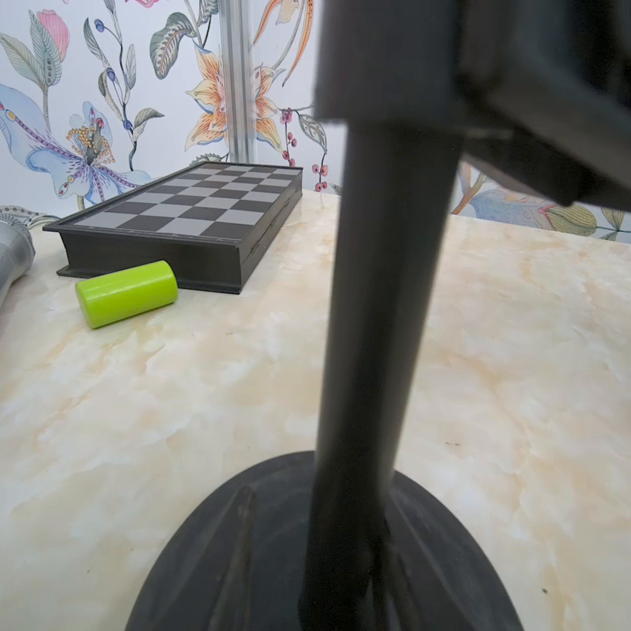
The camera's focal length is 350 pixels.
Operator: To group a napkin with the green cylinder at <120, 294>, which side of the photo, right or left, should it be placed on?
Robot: left
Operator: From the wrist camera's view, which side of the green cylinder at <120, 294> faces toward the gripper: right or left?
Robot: right
